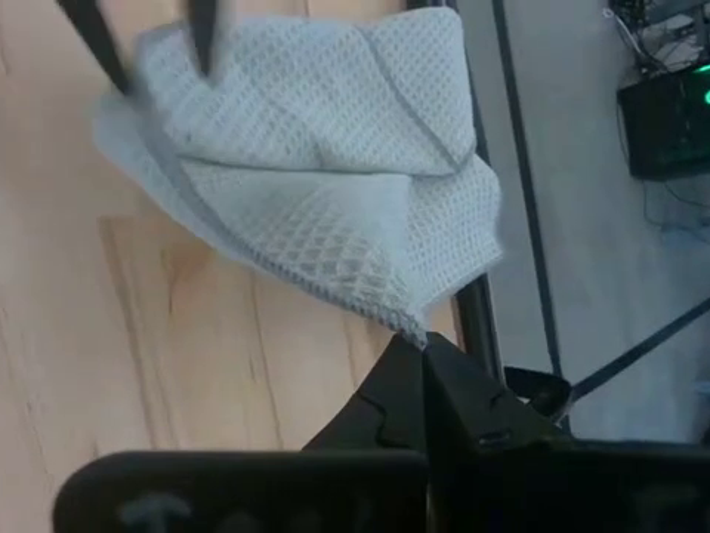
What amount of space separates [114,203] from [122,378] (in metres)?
0.090

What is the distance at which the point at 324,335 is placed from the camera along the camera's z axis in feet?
1.042

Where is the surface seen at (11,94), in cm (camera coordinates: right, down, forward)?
(-16.0, -8.0, 22.4)

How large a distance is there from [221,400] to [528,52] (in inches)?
83.38

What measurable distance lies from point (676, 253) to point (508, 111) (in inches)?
62.45

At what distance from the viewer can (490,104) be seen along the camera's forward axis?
1.818 meters

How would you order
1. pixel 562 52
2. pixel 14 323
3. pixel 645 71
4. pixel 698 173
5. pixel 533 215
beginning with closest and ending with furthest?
pixel 14 323 < pixel 533 215 < pixel 562 52 < pixel 698 173 < pixel 645 71

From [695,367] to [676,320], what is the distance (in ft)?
1.169

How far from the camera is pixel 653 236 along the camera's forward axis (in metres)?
2.549

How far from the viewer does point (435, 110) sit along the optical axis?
252 mm

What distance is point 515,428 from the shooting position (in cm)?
6.3

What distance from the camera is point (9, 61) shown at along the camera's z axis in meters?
0.225

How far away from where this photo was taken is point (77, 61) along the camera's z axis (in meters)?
0.241

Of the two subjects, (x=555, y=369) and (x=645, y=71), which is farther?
(x=645, y=71)

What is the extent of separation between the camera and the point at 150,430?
0.252 meters

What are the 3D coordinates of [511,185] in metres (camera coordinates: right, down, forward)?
(0.609, -0.314, 1.861)

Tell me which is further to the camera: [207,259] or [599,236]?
[599,236]

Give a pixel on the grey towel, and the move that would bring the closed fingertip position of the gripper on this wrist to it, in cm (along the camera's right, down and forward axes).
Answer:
[406, 327], offset (0.0, -0.5, 0.3)
